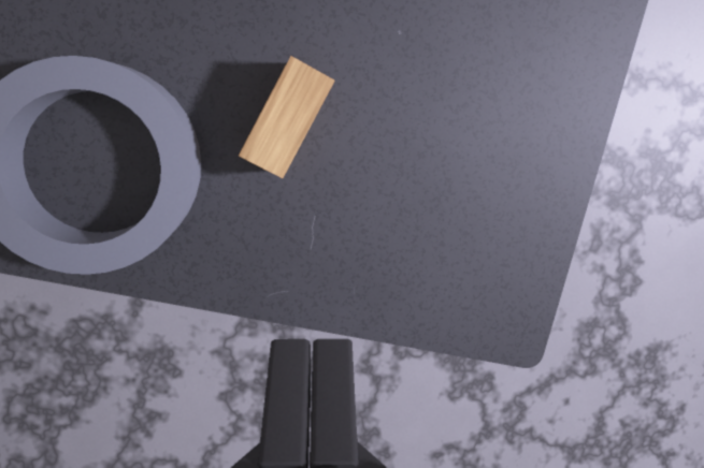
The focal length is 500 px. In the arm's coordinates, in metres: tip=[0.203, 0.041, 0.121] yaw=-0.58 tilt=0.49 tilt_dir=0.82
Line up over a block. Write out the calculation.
Block: at (286, 117)
Going straight down, the gripper lands at: (297, 230)
Error right in the image ≈ -0.005 m
Error up in the image ≈ 0.064 m
Image right, in the arm's axes = (cos(yaw), sin(yaw)) = (cos(-0.58), sin(-0.58)) = (0.836, -0.548)
Image up, in the arm's axes = (-sin(yaw), cos(yaw)) = (0.548, 0.836)
Move = error right · image right + error up · image up = -0.005 · (0.836, -0.548) + 0.064 · (0.548, 0.836) = (0.031, 0.056) m
Target = tip + move = (0.203, 0.041) + (0.031, 0.056) = (0.234, 0.097) m
Length of the move = √(0.031² + 0.056²) = 0.064 m
Lined up before moving (within 0.02 m)? 0.064 ≥ 0.02, so no
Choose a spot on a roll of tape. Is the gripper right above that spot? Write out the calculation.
Roll of tape: at (10, 185)
Going straight down, the gripper lands at: (297, 230)
Error right in the image ≈ -0.141 m
Error up in the image ≈ 0.032 m
Image right, in the arm's axes = (cos(yaw), sin(yaw)) = (cos(-0.58), sin(-0.58)) = (0.836, -0.548)
Image up, in the arm's axes = (-sin(yaw), cos(yaw)) = (0.548, 0.836)
Move = error right · image right + error up · image up = -0.141 · (0.836, -0.548) + 0.032 · (0.548, 0.836) = (-0.100, 0.104) m
Target = tip + move = (0.203, 0.041) + (-0.100, 0.104) = (0.103, 0.145) m
Length of the move = √((-0.100)² + 0.104²) = 0.144 m
Lined up (within 0.02 m)? 0.144 ≥ 0.02, so no
